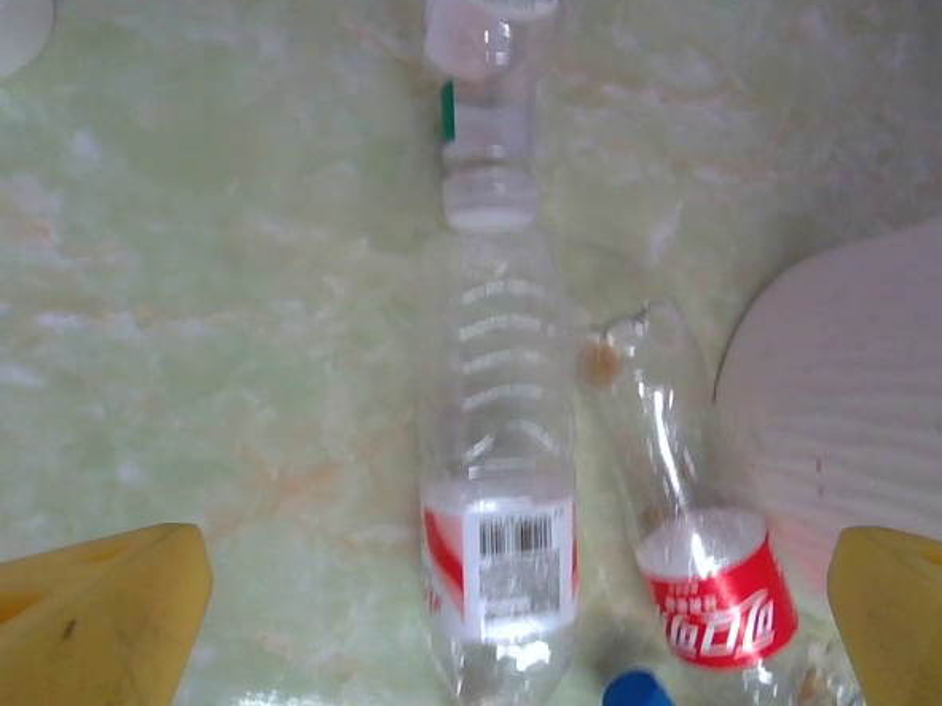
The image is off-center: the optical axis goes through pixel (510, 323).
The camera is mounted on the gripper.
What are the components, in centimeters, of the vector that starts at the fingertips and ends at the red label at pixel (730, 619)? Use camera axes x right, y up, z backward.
(9.3, -9.6, -17.0)
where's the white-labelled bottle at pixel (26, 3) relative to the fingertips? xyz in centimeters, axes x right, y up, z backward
(-17.8, 14.7, -13.2)
